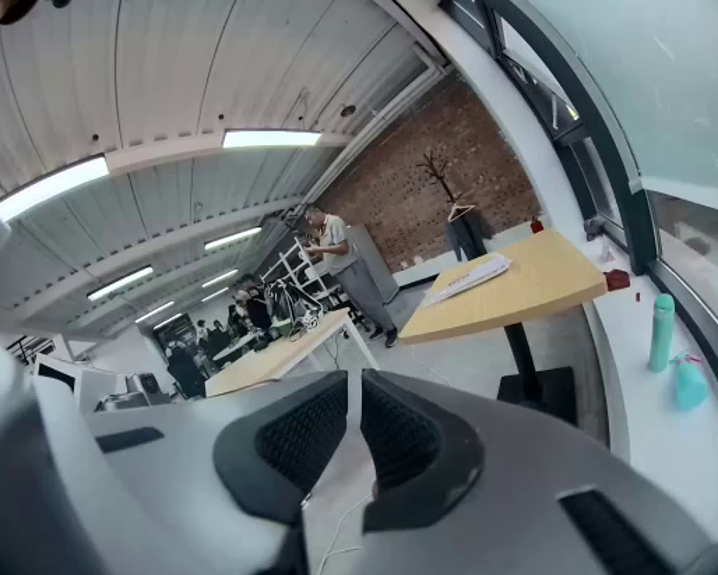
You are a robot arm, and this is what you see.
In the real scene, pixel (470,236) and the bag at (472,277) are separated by 2.31 m, point to point.
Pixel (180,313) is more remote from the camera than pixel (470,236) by 2.15 m.
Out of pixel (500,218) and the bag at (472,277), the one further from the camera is pixel (500,218).
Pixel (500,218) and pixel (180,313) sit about 7.50 m from each other.
